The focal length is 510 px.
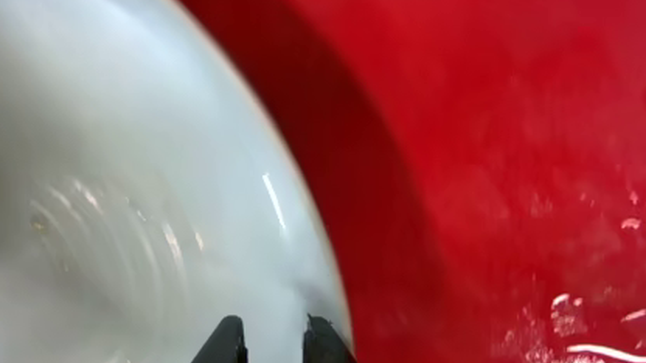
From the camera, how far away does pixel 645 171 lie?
0.09 meters

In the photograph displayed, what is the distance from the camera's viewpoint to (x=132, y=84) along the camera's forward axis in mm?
98

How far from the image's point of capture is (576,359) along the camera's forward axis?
0.10 m

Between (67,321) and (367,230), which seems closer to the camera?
(367,230)

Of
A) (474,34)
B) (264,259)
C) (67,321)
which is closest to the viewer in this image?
(474,34)

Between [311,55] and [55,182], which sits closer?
[311,55]

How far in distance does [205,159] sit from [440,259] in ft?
0.17

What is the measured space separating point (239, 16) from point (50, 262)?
8.1 centimetres

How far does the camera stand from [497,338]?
0.10 m

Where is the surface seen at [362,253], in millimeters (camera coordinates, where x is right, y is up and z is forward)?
(8, -14, 104)

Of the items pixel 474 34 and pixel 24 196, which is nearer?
pixel 474 34

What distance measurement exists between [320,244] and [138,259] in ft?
0.15

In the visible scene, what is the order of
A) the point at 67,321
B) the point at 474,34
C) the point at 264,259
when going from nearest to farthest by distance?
1. the point at 474,34
2. the point at 264,259
3. the point at 67,321

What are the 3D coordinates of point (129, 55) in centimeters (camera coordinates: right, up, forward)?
(-3.8, 2.5, 9.5)

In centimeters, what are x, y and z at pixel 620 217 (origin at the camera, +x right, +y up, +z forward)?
(5.0, -0.6, 9.1)

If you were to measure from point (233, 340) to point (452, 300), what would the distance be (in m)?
0.05

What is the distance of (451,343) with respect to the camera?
10.8 cm

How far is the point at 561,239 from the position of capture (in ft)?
0.31

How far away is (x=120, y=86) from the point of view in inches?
3.87

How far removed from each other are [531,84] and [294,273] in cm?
5.7

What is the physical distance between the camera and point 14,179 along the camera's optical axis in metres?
0.12

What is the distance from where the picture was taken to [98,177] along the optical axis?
0.11 m
